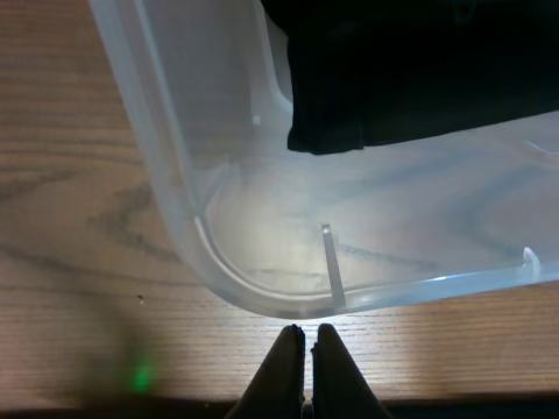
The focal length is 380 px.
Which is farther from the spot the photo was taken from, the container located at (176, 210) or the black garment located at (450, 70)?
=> container
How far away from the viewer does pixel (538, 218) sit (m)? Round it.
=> 0.22
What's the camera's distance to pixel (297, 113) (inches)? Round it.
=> 8
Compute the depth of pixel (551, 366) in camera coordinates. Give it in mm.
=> 274
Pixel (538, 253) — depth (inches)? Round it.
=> 9
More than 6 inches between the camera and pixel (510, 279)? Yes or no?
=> yes
